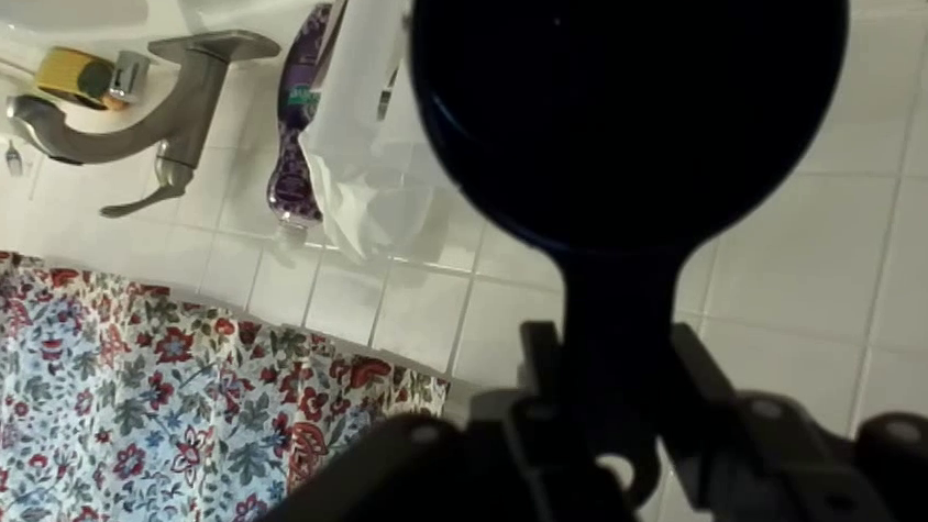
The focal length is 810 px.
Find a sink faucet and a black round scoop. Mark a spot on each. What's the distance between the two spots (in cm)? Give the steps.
Sink faucet: at (173, 128), depth ≈ 93.0 cm
Black round scoop: at (627, 21), depth ≈ 14.1 cm
Difference across the image ≈ 38.8 cm
Depth difference = 93.0 - 14.1 = 78.9 cm
Total distance = sqrt(difference across the image^2 + depth difference^2) = sqrt(38.8^2 + 78.9^2) = 87.9 cm
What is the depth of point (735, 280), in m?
0.58
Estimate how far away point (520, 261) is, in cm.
69.9
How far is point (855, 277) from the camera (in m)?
0.53
